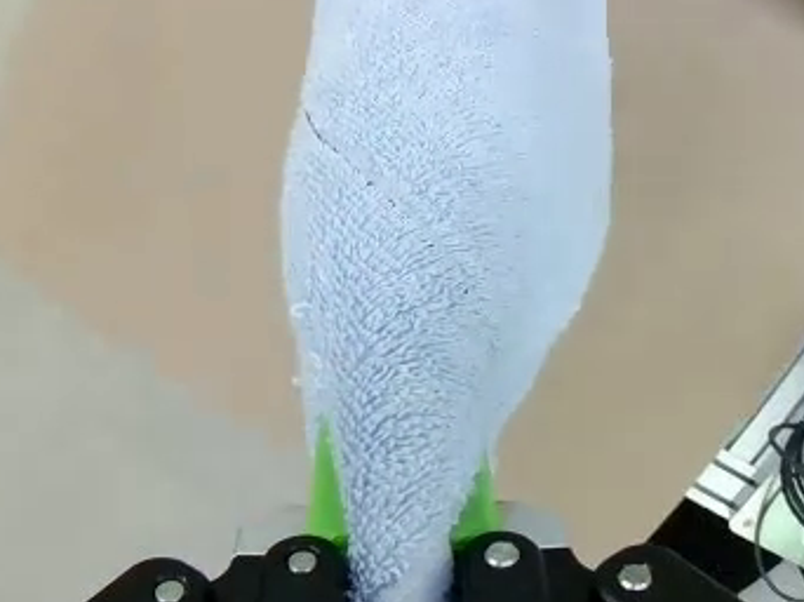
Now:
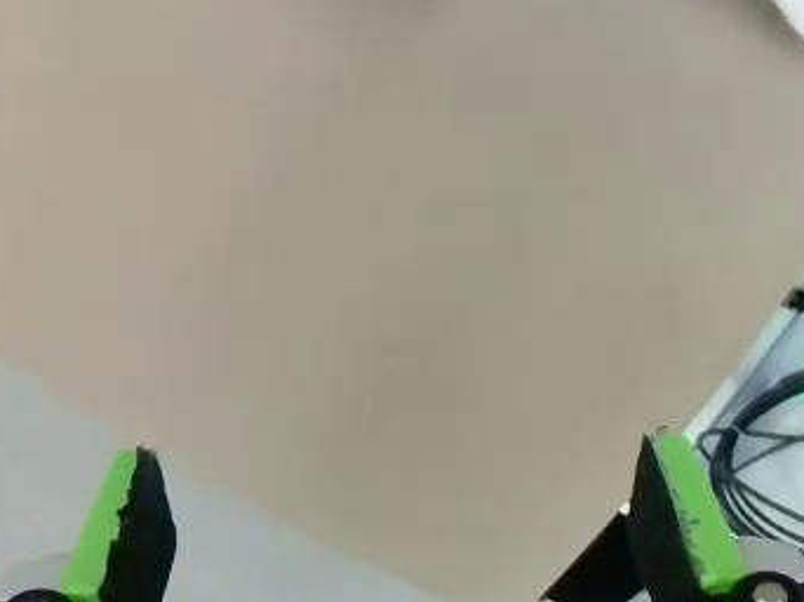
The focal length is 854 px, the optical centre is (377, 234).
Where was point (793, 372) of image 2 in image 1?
out of view
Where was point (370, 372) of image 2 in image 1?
hidden
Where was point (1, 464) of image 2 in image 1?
[111, 454]
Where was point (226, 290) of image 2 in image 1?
hidden
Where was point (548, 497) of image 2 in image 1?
[614, 477]
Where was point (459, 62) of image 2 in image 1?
hidden
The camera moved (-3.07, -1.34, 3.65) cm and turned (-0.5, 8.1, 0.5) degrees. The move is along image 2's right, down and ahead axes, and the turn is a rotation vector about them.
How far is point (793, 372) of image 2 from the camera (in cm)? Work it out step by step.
In image 1: out of view, so can't triangulate
Depth by eye ≈ 65.7 cm
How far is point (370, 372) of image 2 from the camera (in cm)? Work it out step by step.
In image 1: hidden, so can't triangulate
Depth by eye ≈ 54.3 cm
